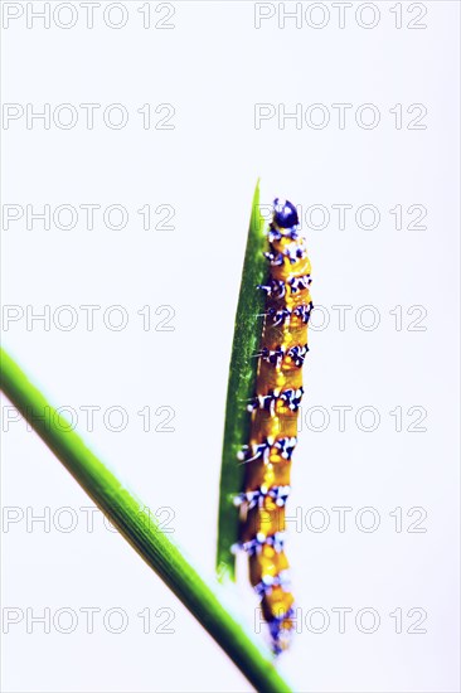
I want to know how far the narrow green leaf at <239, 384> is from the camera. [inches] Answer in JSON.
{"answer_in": 3}

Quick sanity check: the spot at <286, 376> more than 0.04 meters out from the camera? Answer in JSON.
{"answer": true}

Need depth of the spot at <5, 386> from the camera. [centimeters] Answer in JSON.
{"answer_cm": 6}

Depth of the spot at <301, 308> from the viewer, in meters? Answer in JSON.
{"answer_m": 0.08}

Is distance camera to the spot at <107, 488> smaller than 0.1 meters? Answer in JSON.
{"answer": true}

